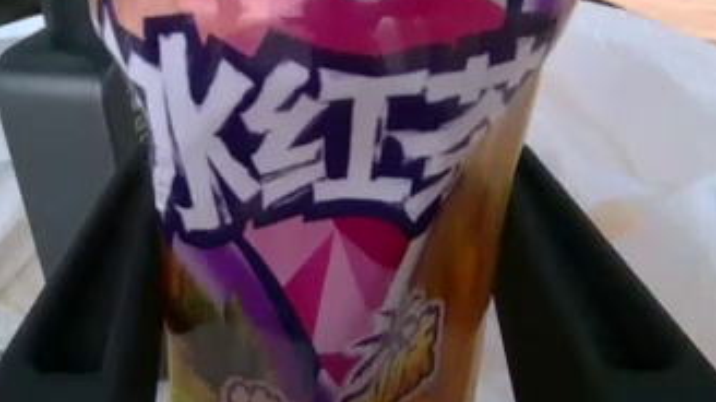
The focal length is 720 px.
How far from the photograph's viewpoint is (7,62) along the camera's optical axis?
0.145m

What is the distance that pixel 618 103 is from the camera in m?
0.189

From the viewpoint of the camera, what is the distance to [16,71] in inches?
5.60

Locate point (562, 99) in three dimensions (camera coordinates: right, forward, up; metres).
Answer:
(0.054, 0.197, 0.027)

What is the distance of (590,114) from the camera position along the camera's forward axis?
191 mm

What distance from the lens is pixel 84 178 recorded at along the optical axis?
0.149 metres

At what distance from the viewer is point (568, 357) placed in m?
0.087

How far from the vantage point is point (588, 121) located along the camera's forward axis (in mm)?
191

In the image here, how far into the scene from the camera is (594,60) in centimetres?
19.7

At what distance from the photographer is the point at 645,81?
0.189m

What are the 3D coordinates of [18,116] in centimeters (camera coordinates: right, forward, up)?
(-7.3, 14.4, 1.8)
